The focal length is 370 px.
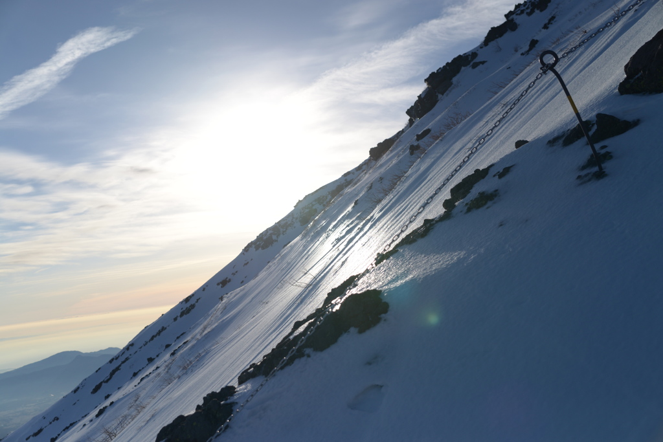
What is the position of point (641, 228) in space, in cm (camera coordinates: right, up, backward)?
(277, -6, -329)

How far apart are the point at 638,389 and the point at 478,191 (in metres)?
3.62

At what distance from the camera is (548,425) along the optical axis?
247 centimetres

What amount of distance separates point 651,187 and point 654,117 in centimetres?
144

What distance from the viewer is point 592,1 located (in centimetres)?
1652

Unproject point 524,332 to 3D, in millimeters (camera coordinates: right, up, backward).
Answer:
(1643, -950, -3141)

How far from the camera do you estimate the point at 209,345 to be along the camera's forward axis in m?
15.1

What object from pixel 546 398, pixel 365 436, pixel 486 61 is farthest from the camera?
pixel 486 61

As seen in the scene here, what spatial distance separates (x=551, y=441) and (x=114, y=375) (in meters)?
41.4

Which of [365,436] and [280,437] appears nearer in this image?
[365,436]

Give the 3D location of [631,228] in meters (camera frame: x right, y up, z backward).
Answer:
(2.73, -0.06, -3.35)

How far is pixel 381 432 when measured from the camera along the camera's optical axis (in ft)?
10.8

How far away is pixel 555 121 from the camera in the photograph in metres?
5.98

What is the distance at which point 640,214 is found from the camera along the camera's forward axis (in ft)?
11.2

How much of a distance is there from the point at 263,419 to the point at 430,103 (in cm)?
2272

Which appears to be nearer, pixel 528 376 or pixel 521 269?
pixel 528 376

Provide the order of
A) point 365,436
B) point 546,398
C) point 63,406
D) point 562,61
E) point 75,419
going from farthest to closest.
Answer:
1. point 63,406
2. point 75,419
3. point 562,61
4. point 365,436
5. point 546,398

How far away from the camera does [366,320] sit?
15.1ft

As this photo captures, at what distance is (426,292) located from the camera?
4312mm

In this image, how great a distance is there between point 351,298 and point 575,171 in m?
3.19

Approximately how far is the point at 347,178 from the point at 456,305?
46259 millimetres

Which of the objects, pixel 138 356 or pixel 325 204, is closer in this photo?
pixel 138 356

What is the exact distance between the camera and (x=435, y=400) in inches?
125
